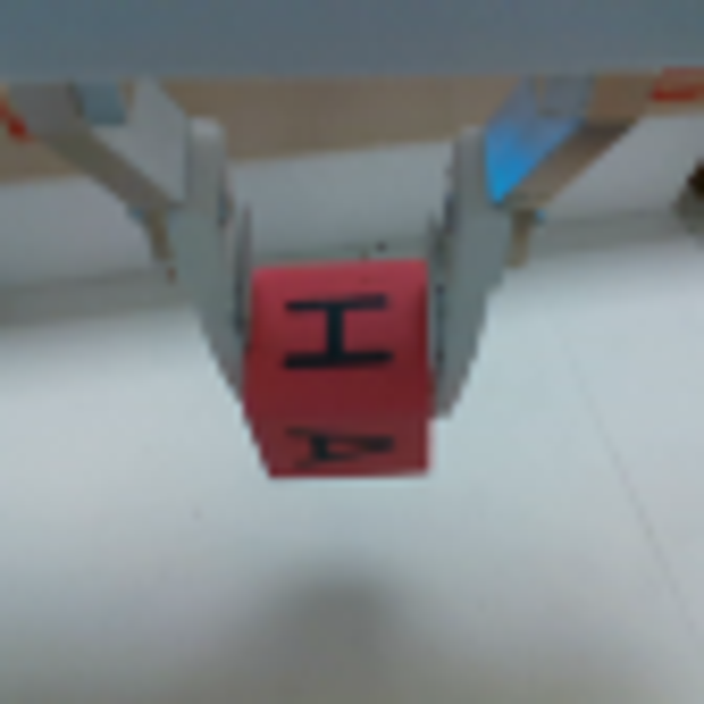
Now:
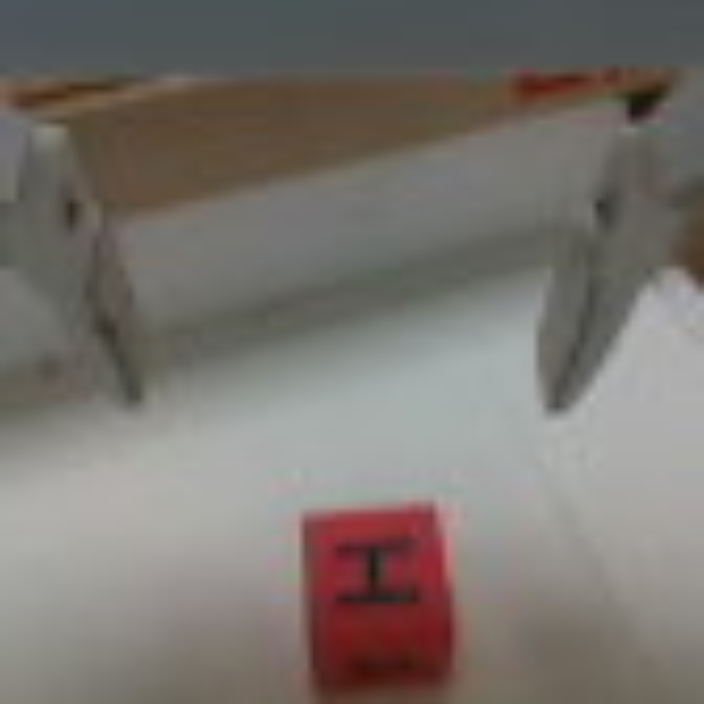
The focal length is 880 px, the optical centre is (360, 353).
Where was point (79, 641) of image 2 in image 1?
[190, 515]
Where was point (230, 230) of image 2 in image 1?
[352, 175]
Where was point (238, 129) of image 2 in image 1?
[394, 91]
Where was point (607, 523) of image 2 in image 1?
[649, 481]
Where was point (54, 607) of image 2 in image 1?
[169, 484]
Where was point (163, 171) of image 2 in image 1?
[321, 119]
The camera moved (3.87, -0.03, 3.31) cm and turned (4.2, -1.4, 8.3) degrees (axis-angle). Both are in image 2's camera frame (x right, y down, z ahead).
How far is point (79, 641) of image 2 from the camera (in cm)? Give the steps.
Same point in image 1: (190, 515)
Lens distortion: small
Without the rotation = (190, 515) rotated by (-4.2, 1.4, -8.3) degrees = (240, 603)
Disparity in x = 240 - 79 = 161 px
Pixels from centre = 240 - 360 = -120 px
Depth = (focal length * move right - pixels from centre * move ahead) / disparity = (880 * 3.87 - (-120) * 3.31) / 161 = (3405.6 - (-397.2)) / 161 = 3802.8 / 161 = 23.6 cm
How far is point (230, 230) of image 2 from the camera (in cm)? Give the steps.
Same point in image 1: (352, 175)
Lens distortion: small
Without the rotation = (352, 175) rotated by (-4.2, 1.4, -8.3) degrees = (353, 243)
Disparity in x = 353 - 230 = 123 px
Pixels from centre = 353 - 360 = -7 px
Depth = (focal length * move right - pixels from centre * move ahead) / disparity = (880 * 3.87 - (-7) * 3.31) / 123 = (3405.6 - (-23.17)) / 123 = 3428.77 / 123 = 27.9 cm
